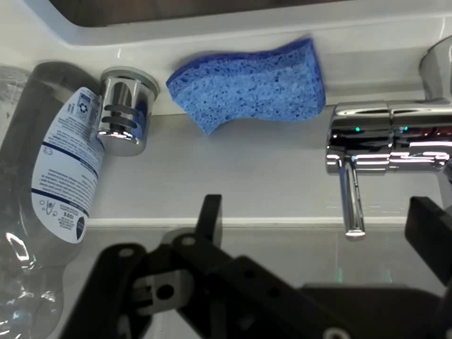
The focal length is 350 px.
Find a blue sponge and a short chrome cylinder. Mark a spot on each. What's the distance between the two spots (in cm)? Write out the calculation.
Blue sponge: pixel (250, 87), depth ≈ 25.5 cm
Short chrome cylinder: pixel (125, 113), depth ≈ 25.9 cm
Gap in the image plane ≈ 9.6 cm
Depth gap = 25.9 − 25.5 = 0.4 cm
Distance = √(gap in the image plane² + depth gap²) = √(9.6² + 0.4²) = 9.6 cm
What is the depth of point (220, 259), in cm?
10.0
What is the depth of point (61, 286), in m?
0.241
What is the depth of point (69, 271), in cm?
28.9
